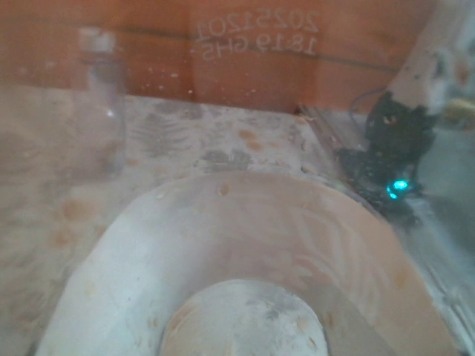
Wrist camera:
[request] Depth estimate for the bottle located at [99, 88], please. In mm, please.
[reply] 319 millimeters
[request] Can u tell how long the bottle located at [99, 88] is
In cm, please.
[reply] 18.4 centimeters
